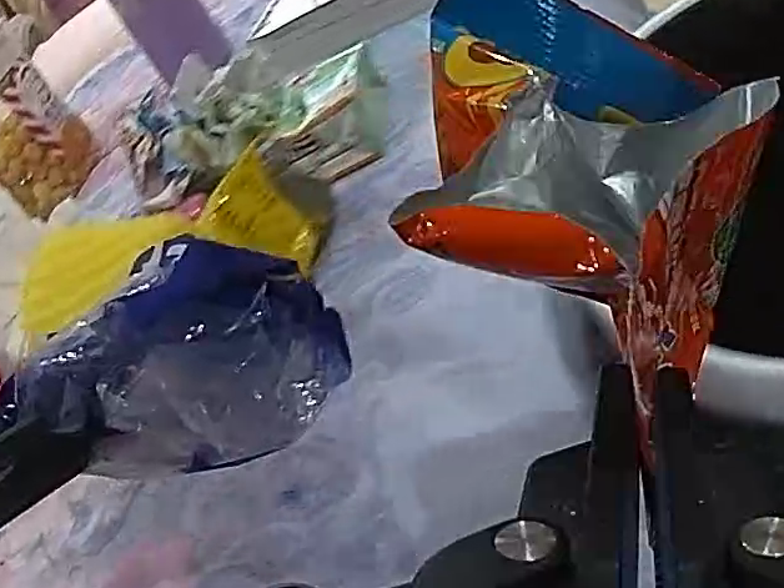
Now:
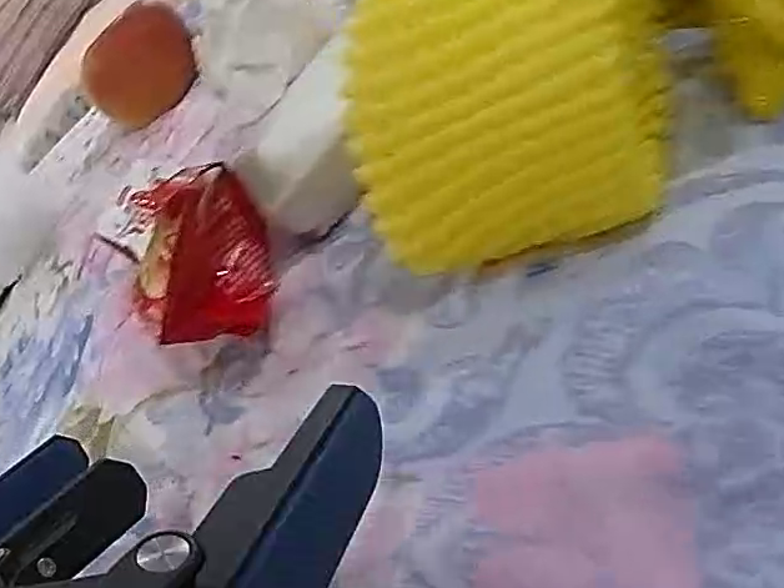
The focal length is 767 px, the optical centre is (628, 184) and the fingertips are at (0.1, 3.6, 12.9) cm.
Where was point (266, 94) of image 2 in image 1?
[11, 305]
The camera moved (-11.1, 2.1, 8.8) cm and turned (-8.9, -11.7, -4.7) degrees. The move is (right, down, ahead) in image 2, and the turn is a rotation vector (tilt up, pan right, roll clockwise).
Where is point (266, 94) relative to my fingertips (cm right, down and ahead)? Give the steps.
Match in image 1: (11, 305)
Lens distortion: too large to triangulate
Depth ≈ 26.2 cm
Right of the camera ≈ -13.5 cm
Down from the camera ≈ -3.4 cm
From the fingertips = (right, down, depth) − fingertips = (-13.5, -3.4, 26.2) − (0.1, 3.6, 12.9) = (-13.6, -7.0, 13.3) cm
Would closing now pinch that exact spot? no
